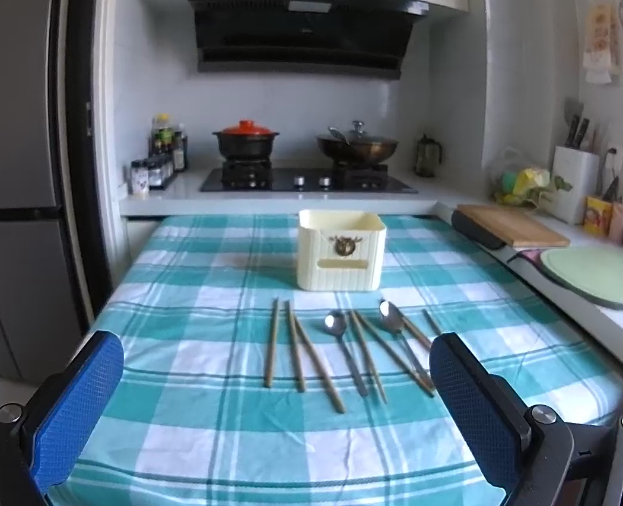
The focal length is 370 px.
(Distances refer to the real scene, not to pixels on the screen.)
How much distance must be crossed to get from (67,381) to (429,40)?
1884 millimetres

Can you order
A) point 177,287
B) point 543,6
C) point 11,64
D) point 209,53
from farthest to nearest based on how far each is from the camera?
1. point 209,53
2. point 543,6
3. point 11,64
4. point 177,287

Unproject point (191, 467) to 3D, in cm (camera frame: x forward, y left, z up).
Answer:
(31.8, 11.6, -22.4)

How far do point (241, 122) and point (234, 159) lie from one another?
0.482ft

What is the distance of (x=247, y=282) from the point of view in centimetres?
71.8

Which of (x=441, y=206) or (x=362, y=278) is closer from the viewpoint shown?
(x=362, y=278)

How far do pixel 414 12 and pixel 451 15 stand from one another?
0.773ft

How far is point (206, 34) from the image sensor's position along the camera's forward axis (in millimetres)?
1208

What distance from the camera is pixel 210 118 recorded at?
150.3 centimetres

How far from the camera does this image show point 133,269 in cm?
73.3

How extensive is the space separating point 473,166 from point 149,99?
1.324 meters

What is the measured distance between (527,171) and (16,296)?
1851 mm

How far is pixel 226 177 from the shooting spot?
4.212 ft

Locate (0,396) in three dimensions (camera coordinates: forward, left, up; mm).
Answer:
(1073, 1323, -665)

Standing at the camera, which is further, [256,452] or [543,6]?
[543,6]

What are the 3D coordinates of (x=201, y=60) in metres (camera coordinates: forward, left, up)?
(1.316, 0.442, 0.796)

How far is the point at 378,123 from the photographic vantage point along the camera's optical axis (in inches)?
64.04

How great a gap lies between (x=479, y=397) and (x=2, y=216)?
4.487 feet

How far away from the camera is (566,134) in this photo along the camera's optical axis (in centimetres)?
105.8

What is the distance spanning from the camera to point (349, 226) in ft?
2.548

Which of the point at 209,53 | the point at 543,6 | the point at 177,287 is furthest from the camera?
the point at 209,53

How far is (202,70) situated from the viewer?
53.75 inches
